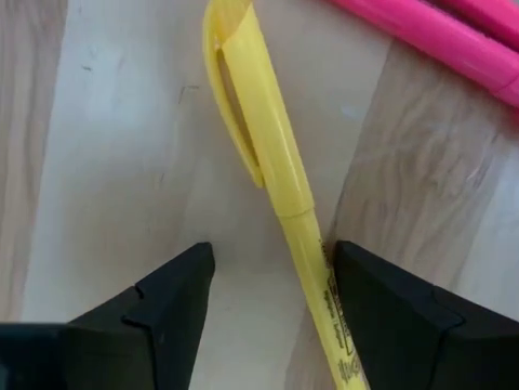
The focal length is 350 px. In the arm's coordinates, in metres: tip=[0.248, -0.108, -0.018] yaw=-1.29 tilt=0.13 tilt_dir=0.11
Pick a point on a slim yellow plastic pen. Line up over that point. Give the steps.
Slim yellow plastic pen: at (274, 173)
Where the gripper would land: (273, 260)
Offset right in the picture ≈ -0.002 m
Offset up in the picture ≈ 0.030 m
Picture right, in the arm's axes = (cos(yaw), sin(yaw)) = (cos(-1.29), sin(-1.29)) = (0.277, -0.961)
Picture up, in the arm's axes = (-sin(yaw), cos(yaw)) = (0.961, 0.277)
Move = offset right × picture right + offset up × picture up = -0.002 × (0.277, -0.961) + 0.030 × (0.961, 0.277) = (0.028, 0.010) m
Goal = tip + move = (0.248, -0.108) + (0.028, 0.010) = (0.276, -0.098) m
Length of the move = √(0.028² + 0.010²) = 0.030 m
Lined up before moving (within 0.02 m)? 0.030 ≥ 0.02, so no
